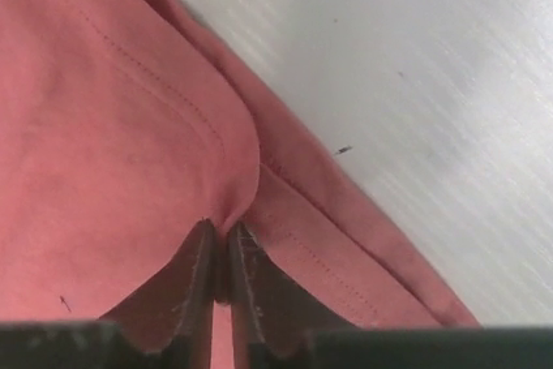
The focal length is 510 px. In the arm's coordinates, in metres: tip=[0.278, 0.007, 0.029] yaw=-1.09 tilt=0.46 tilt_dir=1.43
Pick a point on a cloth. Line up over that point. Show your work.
Cloth: pixel (48, 121)
Where the gripper would land: (228, 216)
Gap right in the image ≈ -0.063 m
Gap up in the image ≈ 0.018 m
Image right, in the arm's axes = (cos(yaw), sin(yaw)) = (cos(-1.09), sin(-1.09)) = (0.462, -0.887)
Image up, in the arm's axes = (-sin(yaw), cos(yaw)) = (0.887, 0.462)
Move = gap right × image right + gap up × image up = -0.063 × (0.462, -0.887) + 0.018 × (0.887, 0.462) = (-0.013, 0.064) m
New position = tip + move = (0.278, 0.007) + (-0.013, 0.064) = (0.265, 0.071) m
Distance to move = √((-0.013)² + 0.064²) = 0.065 m
Lined up to begin with (within 0.02 m)? 0.065 ≥ 0.02, so no
